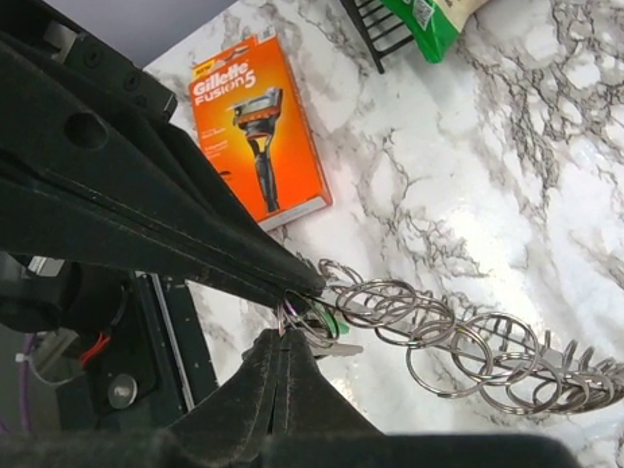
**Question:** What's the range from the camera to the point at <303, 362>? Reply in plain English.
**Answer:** I'd say 4.5 inches.

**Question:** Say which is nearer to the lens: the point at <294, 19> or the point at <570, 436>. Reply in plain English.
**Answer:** Should be the point at <570, 436>.

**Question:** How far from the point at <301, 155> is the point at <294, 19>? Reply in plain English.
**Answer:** About 6.8 inches.

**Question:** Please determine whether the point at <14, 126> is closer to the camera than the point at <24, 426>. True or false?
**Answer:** true

